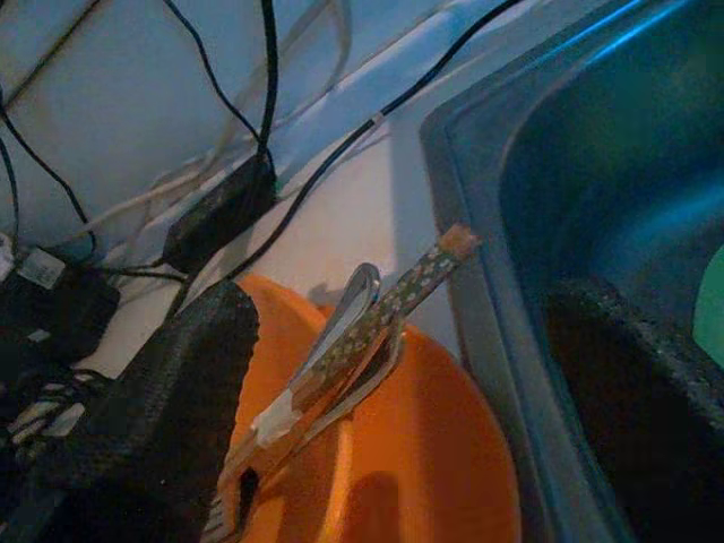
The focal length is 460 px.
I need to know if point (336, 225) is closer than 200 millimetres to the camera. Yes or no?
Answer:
No
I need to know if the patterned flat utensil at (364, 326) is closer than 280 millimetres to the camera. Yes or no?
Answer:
Yes
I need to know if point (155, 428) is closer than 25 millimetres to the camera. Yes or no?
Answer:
No
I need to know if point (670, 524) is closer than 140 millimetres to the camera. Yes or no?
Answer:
Yes
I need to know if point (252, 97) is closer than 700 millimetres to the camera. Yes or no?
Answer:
Yes
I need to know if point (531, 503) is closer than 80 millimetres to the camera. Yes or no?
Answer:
No
